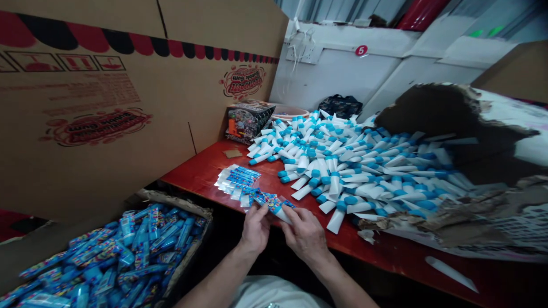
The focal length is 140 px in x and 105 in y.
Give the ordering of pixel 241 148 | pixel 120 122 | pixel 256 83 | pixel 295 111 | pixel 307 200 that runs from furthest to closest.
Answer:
1. pixel 295 111
2. pixel 256 83
3. pixel 241 148
4. pixel 307 200
5. pixel 120 122

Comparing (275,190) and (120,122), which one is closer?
(120,122)

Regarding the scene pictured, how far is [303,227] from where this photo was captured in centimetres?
26.8

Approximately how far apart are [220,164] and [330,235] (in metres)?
0.453

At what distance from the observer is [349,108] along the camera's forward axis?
2.710 ft

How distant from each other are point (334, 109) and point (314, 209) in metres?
0.715

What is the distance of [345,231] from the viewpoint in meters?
0.402

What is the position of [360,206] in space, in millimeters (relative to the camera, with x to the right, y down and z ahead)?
(242, 197, 414)

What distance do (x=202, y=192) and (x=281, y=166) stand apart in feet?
1.011

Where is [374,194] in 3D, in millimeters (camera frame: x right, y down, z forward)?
(304, 164, 452)

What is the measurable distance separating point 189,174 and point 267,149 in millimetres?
329

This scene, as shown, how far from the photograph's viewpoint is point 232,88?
0.541 meters

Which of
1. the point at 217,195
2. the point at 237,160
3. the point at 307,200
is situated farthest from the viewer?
the point at 237,160

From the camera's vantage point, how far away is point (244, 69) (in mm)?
551

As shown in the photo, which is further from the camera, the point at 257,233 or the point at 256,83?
the point at 256,83

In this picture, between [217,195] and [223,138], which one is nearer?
[217,195]

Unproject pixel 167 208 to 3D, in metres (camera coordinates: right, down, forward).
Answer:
(-0.414, 0.281, 0.510)

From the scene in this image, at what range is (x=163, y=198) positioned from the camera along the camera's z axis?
0.443m

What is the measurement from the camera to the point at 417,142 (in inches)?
25.22

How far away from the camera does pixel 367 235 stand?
401mm

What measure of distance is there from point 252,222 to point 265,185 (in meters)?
0.214

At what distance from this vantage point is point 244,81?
0.597m

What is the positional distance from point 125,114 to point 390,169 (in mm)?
810
